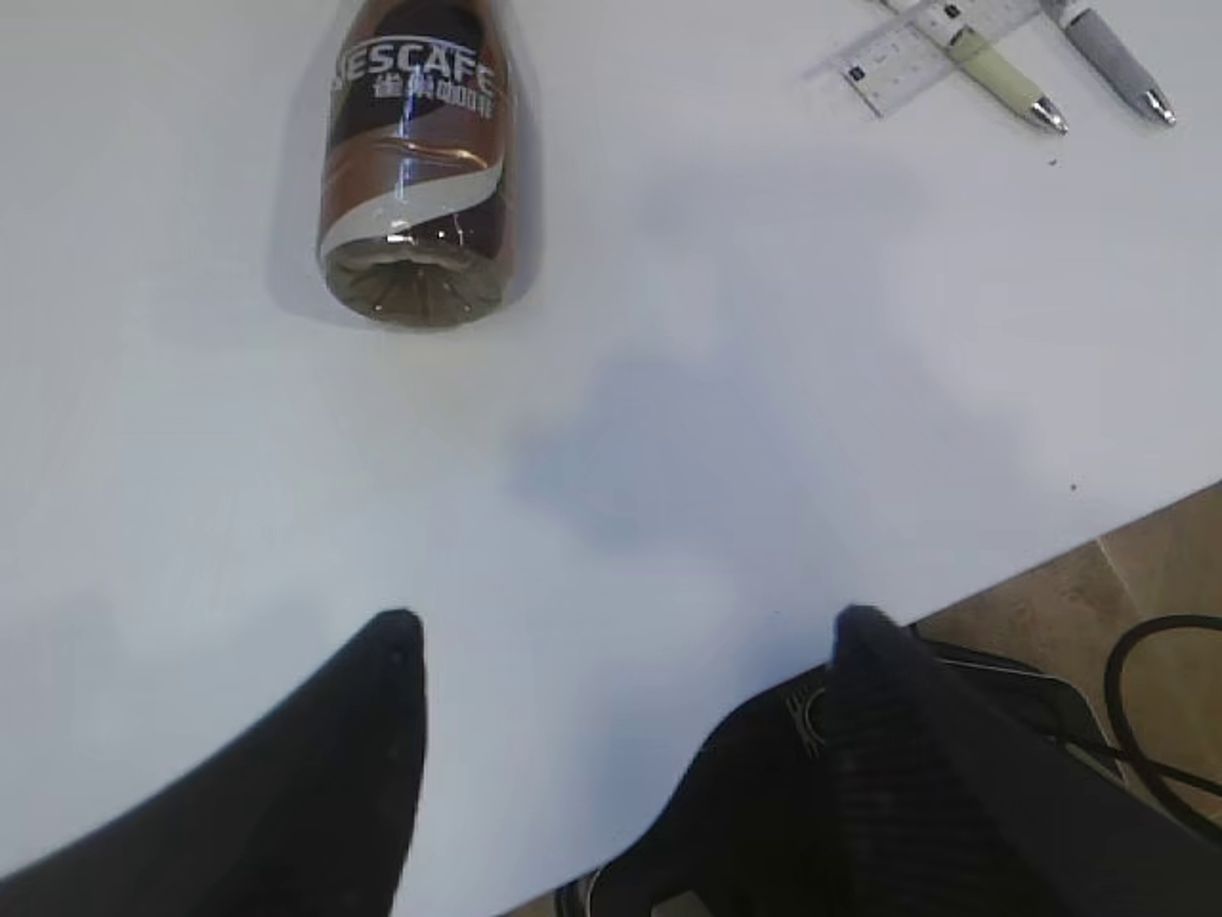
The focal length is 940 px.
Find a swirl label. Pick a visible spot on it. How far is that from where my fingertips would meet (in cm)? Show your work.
Where the fingertips would meet: at (629, 675), depth ≈ 12.0 cm
Swirl label: at (415, 163), depth ≈ 26.6 cm
Forward = object depth - fingertip depth = 26.6 - 12.0 = 14.6 cm
Right of the fingertips ≈ -5.8 cm
Down from the fingertips ≈ -10.6 cm
Distance = sqrt(forward^2 + right^2 + down^2) = sqrt(14.6^2 + (-5.8)^2 + (-10.6)^2) = 19.0 cm
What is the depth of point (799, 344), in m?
0.33
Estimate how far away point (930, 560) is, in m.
0.32
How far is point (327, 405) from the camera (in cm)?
30.7
